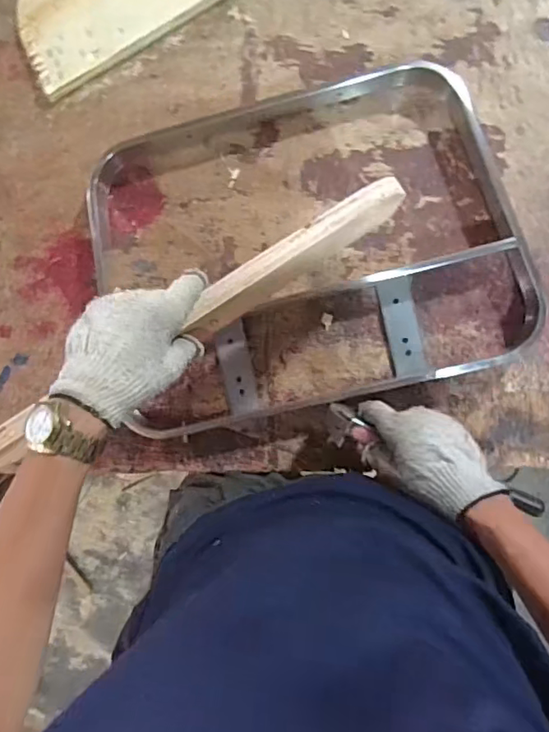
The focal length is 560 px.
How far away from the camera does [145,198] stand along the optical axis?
64.7 centimetres

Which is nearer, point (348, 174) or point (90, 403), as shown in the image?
point (90, 403)

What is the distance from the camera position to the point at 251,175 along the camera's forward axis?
63.9 centimetres

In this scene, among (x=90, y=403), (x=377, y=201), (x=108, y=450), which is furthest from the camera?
(x=108, y=450)

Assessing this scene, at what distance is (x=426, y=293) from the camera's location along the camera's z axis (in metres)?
0.626

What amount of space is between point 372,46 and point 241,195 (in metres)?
0.219

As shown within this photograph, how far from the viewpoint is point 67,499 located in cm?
40.4

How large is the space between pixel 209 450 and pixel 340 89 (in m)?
0.432

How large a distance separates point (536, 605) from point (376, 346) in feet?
0.969

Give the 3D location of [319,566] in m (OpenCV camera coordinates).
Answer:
(0.030, 0.136, 0.381)

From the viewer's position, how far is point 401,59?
2.041 ft

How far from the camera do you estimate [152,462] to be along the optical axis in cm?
65.8

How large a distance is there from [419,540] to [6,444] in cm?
35.1

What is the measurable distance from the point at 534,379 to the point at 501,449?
0.084m

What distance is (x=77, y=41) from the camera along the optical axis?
633mm

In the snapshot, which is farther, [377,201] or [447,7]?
[447,7]

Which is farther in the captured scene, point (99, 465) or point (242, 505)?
point (99, 465)

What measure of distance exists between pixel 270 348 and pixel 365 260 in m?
0.146

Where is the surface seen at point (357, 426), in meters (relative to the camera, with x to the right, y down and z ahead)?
(0.086, 0.063, 0.581)

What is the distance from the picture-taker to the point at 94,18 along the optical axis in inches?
24.87

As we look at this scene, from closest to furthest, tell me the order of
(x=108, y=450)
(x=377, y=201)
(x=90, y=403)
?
(x=90, y=403) → (x=377, y=201) → (x=108, y=450)

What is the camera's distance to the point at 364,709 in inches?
10.82

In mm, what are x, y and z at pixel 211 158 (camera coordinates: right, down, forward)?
(-73, -239, 638)
